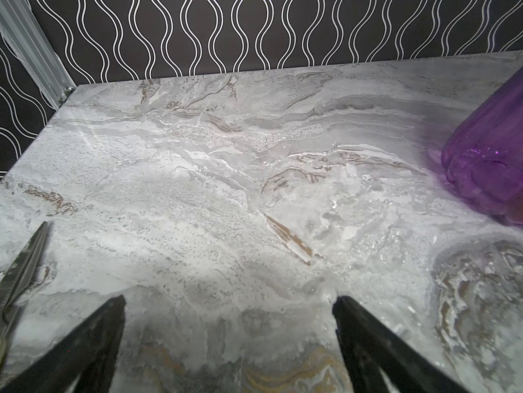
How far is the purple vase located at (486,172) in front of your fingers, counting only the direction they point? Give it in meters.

around 0.090 meters

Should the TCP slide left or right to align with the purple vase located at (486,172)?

right

